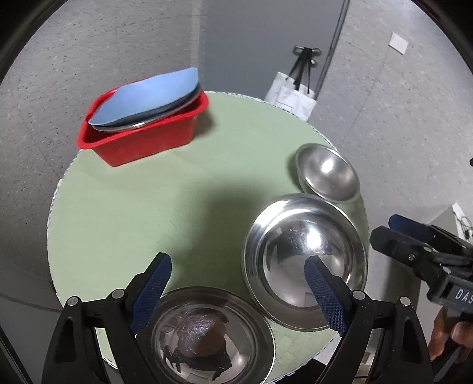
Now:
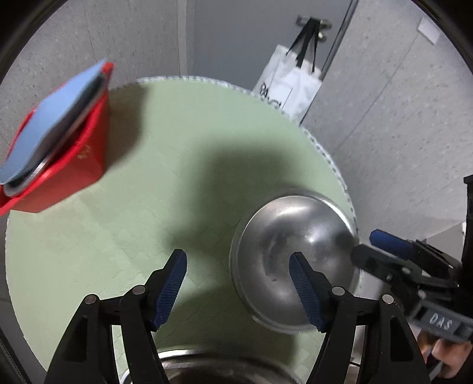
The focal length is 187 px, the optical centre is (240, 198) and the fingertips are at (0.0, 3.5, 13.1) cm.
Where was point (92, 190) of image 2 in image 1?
[183, 150]
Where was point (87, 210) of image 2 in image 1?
[182, 160]
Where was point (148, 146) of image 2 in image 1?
[223, 130]
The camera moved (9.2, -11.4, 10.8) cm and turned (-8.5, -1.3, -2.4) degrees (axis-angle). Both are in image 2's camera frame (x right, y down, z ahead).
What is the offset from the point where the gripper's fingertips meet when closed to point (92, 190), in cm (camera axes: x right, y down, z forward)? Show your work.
Match in image 1: (183, 150)
Lens distortion: too large to triangulate
Depth ~ 16.7 cm
Right of the camera ~ -17.2 cm
Down from the camera ~ -0.9 cm
From the fingertips = (right, down, depth) - fingertips = (-17.2, -0.9, 16.7) - (0.0, 3.5, 13.1) = (-17.2, -4.4, 3.6) cm
Between the fingers? no
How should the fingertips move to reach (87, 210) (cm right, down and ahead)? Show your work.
Match in image 1: (182, 160)
Lens distortion: too large to triangulate
Depth ~ 15.7 cm
Right of the camera ~ -17.3 cm
Down from the camera ~ 1.3 cm
From the fingertips = (right, down, depth) - fingertips = (-17.3, 1.3, 15.7) - (0.0, 3.5, 13.1) = (-17.3, -2.2, 2.6) cm
Between the fingers? no
